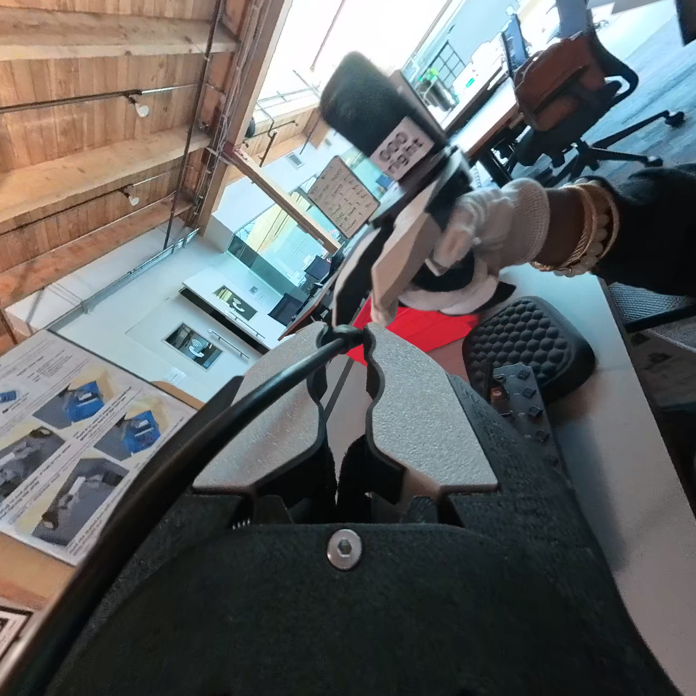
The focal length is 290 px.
> How far is the spot at pixel [291, 43] away from the spot at pixel [183, 625]?
1) 10.18 m
2) 6.23 m
2
> What is the depth value of the spot at pixel [4, 92]?
1) 2.19 m
2) 1.26 m
3) 0.42 m
4) 0.73 m
1
> Compared with the spot at pixel [183, 625], is the spot at pixel [156, 209] farther from the camera?
1) Yes
2) No
1
> Find which of the spot at pixel [496, 256] and the spot at pixel [271, 187] lies farther from the camera.
1) the spot at pixel [271, 187]
2) the spot at pixel [496, 256]
1
